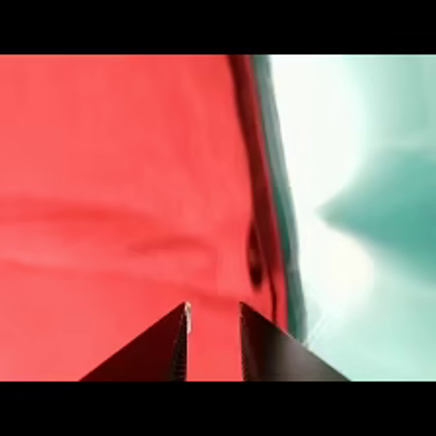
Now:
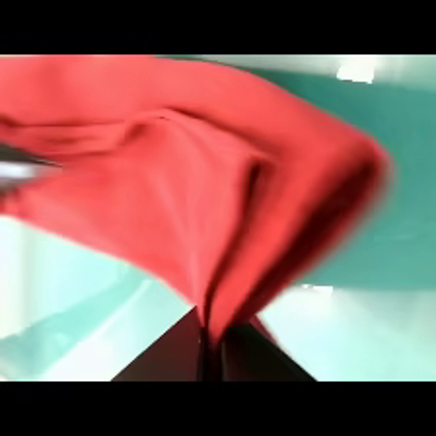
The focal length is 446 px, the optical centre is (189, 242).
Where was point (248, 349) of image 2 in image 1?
on the gripper
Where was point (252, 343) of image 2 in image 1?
on the gripper
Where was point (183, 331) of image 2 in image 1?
on the gripper
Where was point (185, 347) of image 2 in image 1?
on the gripper
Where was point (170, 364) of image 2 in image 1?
on the gripper
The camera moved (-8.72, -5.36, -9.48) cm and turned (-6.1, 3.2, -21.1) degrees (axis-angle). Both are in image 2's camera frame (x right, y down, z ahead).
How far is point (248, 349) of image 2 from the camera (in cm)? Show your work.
In image 1: it moves with the camera, so can't triangulate
Depth by eye: about 12.1 cm
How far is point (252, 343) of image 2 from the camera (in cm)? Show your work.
In image 1: it moves with the camera, so can't triangulate
Depth by eye: about 12.5 cm
